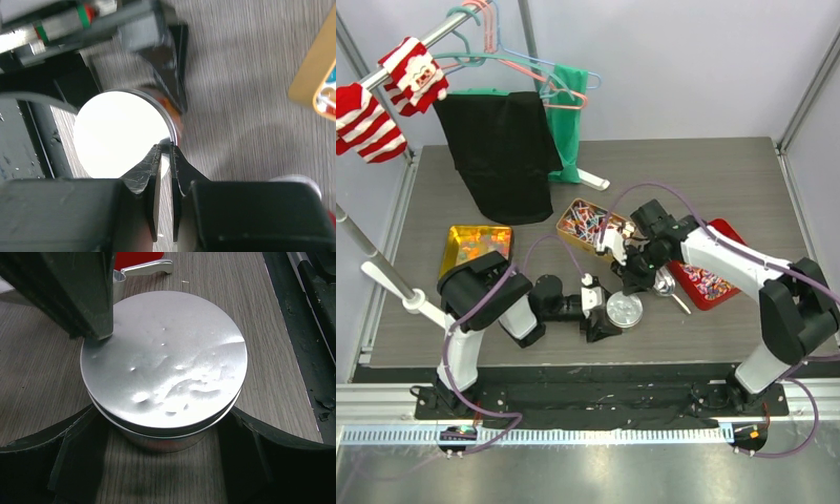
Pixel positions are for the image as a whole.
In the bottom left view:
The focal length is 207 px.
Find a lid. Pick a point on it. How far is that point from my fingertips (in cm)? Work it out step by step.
Where the fingertips would meet: pixel (164, 404), depth ≈ 14.9 cm
Lid: pixel (164, 364), depth ≈ 9.5 cm
Forward = object depth - fingertip depth = 9.5 - 14.9 = -5.4 cm
Right of the fingertips ≈ 0.1 cm
Down from the fingertips ≈ -2.5 cm
Straight-line distance = sqrt(forward^2 + right^2 + down^2) = sqrt((-5.4)^2 + 0.1^2 + (-2.5)^2) = 6.0 cm
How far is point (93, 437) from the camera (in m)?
0.105
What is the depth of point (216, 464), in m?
0.135
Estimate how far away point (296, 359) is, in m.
0.175
